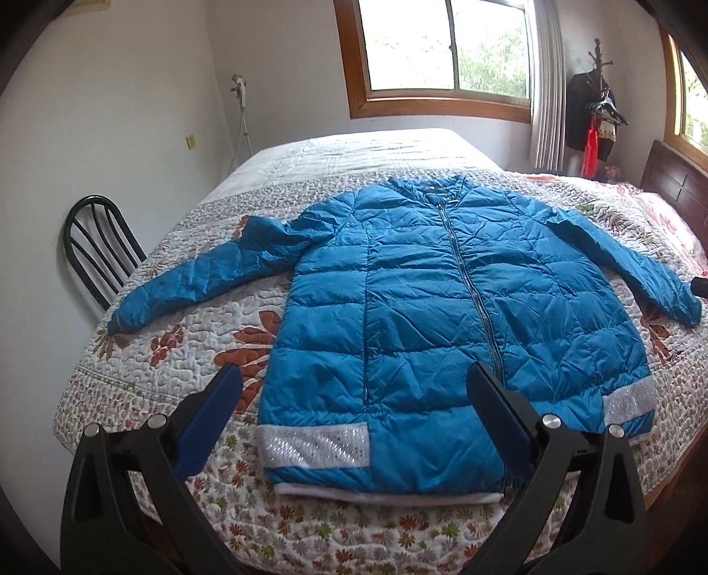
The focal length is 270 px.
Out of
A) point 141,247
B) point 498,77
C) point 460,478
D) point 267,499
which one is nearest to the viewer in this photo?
point 460,478

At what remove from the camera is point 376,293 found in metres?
0.314

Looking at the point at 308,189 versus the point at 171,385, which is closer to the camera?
the point at 171,385

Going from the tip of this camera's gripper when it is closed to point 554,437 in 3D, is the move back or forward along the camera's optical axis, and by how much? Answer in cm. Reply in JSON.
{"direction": "back", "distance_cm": 7.6}

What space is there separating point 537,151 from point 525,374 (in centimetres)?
221.5

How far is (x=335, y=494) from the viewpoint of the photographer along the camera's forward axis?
0.549 feet

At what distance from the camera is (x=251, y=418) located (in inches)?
9.54

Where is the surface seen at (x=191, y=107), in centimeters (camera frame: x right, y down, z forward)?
(-106.5, -119.2, 122.6)

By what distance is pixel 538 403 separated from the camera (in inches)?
7.61

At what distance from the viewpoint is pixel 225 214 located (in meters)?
0.634

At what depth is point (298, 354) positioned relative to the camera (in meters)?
0.262

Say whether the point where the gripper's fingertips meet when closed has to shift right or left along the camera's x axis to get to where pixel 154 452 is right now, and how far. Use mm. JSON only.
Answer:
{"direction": "left", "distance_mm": 55}

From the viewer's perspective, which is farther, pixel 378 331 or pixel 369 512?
pixel 378 331

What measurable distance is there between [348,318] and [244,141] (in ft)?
6.639

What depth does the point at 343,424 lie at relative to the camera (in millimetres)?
209

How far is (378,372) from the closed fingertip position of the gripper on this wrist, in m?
0.126

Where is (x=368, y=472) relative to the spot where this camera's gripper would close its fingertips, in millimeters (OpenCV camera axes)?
(10, 104, 44)

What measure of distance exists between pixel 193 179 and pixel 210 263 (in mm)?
1391

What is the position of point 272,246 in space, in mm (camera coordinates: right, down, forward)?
(-133, -72, 420)

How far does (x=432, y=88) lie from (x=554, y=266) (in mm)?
2005

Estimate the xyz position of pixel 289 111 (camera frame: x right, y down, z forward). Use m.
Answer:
(-0.483, -1.302, 1.625)

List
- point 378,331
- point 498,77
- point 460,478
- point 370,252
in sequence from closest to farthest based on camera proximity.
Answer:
1. point 460,478
2. point 378,331
3. point 370,252
4. point 498,77

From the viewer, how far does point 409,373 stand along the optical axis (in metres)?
0.236

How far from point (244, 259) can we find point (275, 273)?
65mm

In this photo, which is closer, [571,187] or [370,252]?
[370,252]

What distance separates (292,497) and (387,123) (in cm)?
210.4

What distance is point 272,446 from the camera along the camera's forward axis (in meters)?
0.194
